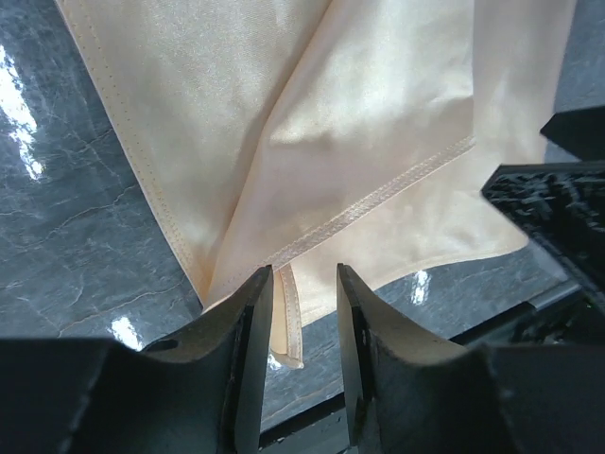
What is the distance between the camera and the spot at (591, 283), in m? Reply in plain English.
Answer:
Around 0.116 metres.
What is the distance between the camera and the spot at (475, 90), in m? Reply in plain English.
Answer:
Around 0.213 metres.
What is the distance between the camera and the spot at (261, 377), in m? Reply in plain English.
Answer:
Around 0.112 metres.
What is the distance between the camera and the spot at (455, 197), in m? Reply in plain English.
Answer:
Around 0.251 metres.
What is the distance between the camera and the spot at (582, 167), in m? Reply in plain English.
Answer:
Around 0.108 metres.
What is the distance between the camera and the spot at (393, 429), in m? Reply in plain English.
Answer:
Around 0.062 metres.
